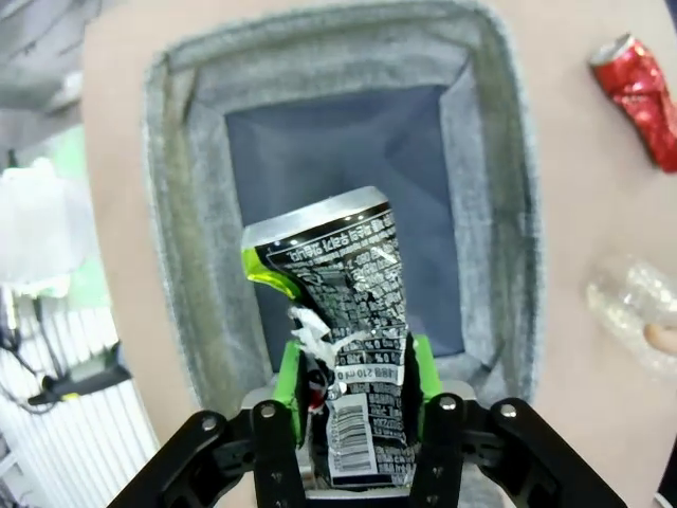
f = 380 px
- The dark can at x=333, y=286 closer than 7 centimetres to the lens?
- No.
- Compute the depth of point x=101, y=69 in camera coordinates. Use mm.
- Point x=101, y=69 sits about 270 millimetres away.
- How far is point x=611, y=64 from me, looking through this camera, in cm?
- Point x=611, y=64 sits about 22.4 centimetres away.
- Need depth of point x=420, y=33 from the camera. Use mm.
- The camera is 233 millimetres from point x=420, y=33.
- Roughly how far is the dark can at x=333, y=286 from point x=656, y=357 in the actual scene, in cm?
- That's roughly 39.5 centimetres.
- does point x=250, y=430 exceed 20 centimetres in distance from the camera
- No.
